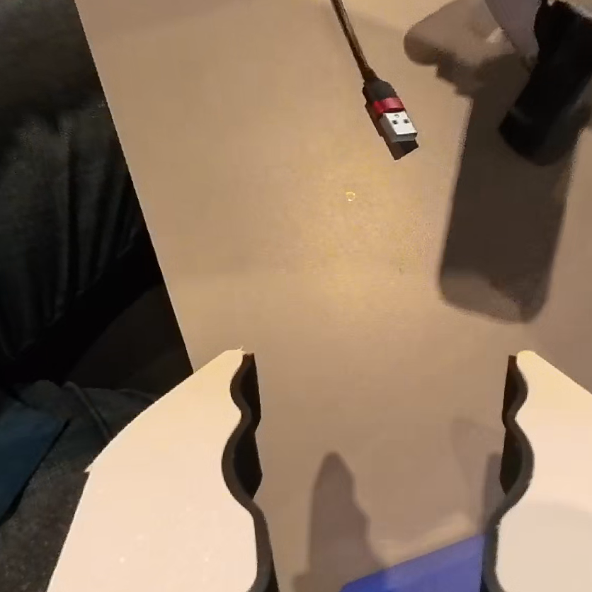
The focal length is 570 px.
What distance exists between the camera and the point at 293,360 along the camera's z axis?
25.6cm

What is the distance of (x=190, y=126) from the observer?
28.2cm

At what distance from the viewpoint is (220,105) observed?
0.28m

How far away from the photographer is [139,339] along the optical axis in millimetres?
555

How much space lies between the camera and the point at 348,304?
25.5cm

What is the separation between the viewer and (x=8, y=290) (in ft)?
1.59

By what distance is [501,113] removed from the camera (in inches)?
10.05

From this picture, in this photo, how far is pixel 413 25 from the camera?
0.27 m
